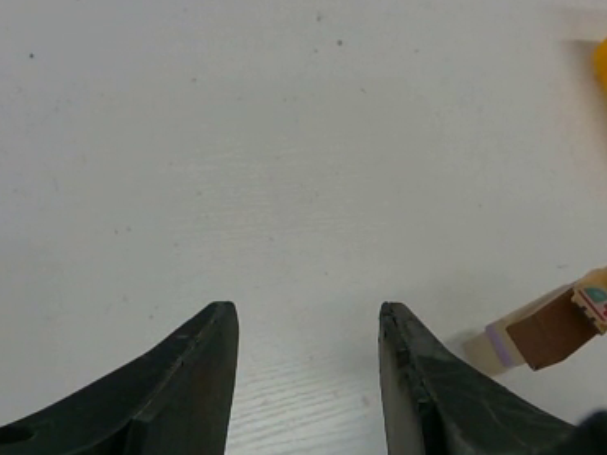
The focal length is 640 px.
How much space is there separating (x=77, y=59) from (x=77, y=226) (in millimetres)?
118

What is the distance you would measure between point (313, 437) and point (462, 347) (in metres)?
0.12

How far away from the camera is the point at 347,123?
18.45 inches

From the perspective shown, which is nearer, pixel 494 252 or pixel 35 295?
pixel 35 295

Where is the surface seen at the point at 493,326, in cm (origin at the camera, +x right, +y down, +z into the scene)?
(12.3, 6.4, 40.7)

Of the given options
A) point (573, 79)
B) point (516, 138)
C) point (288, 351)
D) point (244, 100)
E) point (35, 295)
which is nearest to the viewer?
point (35, 295)

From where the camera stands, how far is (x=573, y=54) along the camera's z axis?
571 mm

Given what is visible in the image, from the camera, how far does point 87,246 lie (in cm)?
37.9

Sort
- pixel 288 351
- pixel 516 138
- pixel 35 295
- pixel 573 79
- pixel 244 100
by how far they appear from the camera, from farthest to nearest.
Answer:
pixel 573 79, pixel 516 138, pixel 244 100, pixel 288 351, pixel 35 295

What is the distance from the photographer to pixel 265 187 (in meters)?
0.43

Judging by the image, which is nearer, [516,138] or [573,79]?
[516,138]

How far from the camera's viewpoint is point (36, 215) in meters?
0.38

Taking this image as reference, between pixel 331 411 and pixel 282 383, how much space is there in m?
0.03

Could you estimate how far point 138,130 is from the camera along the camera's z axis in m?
0.42

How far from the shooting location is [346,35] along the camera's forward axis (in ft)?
1.64

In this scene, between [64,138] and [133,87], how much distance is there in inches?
2.30

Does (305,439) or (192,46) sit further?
(192,46)

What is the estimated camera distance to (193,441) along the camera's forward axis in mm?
103

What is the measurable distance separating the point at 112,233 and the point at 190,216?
0.05 m

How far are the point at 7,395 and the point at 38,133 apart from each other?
0.16 meters

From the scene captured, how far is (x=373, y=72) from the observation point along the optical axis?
0.49 meters

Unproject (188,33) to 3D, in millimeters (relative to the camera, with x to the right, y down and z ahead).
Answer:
(-81, -137, 459)

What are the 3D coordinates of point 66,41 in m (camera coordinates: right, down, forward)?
(-0.156, -0.122, 0.428)
